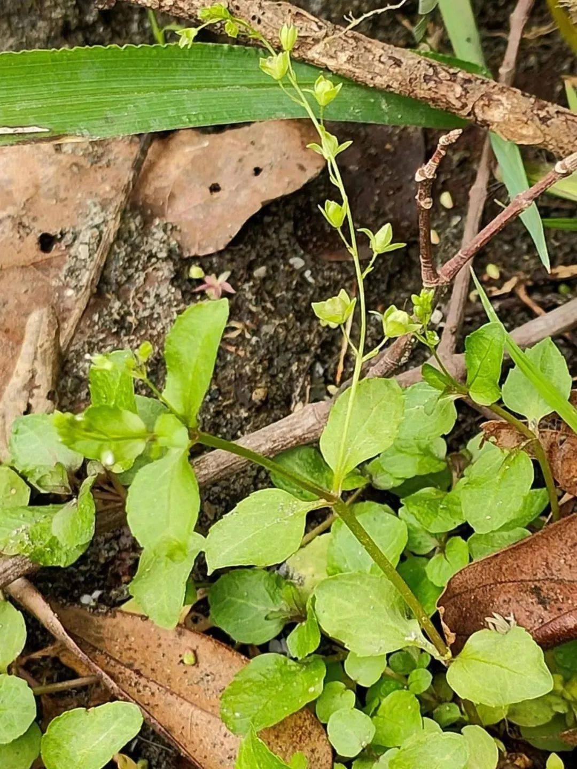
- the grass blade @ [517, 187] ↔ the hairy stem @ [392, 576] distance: 0.079 metres
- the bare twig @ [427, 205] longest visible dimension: 0.023 metres
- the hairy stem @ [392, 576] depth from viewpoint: 0.182 metres
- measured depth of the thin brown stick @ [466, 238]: 0.230 metres
